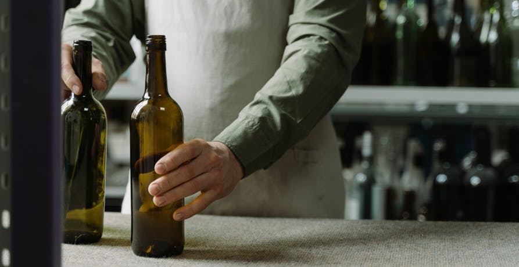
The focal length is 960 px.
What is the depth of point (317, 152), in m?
2.048
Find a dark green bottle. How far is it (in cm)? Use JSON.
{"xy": [147, 152], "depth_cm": 138.2}
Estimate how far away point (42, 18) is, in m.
0.999
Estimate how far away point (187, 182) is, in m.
1.402
